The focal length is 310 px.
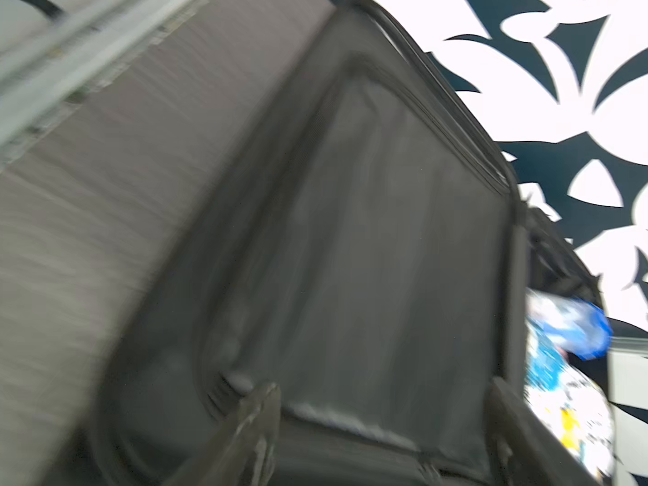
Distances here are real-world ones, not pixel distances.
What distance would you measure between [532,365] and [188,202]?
1.384ft

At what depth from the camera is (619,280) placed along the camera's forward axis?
59.1cm

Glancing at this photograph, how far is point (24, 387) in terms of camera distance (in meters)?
0.219

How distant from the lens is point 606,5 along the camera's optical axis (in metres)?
0.276

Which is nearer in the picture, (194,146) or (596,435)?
(194,146)

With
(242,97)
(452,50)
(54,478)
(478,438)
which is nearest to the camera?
(54,478)

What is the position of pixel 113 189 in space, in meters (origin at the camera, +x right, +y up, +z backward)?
(-0.152, 0.038, -0.254)

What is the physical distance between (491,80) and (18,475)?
1.845 ft

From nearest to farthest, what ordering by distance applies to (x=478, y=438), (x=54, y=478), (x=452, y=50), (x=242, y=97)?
(x=54, y=478), (x=478, y=438), (x=242, y=97), (x=452, y=50)

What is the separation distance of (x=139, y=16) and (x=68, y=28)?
2.02 inches

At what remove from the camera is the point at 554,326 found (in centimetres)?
41.1

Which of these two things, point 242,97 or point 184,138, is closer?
point 184,138

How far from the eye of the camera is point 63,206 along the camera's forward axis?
0.785 ft

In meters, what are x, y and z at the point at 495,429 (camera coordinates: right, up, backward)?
(0.048, -0.048, -0.080)

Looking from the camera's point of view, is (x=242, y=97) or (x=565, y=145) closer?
(x=242, y=97)

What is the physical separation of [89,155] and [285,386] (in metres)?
0.209

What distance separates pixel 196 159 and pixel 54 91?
94mm

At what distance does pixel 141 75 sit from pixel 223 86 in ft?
0.211

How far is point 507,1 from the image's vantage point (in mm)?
316

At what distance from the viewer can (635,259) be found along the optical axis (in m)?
0.528

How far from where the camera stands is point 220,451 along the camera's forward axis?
72 mm

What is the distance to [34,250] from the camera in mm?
230

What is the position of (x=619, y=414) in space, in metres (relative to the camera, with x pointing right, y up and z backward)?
(0.785, -0.430, -0.714)
